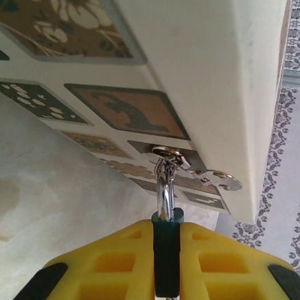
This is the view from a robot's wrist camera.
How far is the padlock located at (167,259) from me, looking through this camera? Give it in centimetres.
8.4 cm
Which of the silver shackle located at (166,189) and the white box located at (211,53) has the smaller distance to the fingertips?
the silver shackle
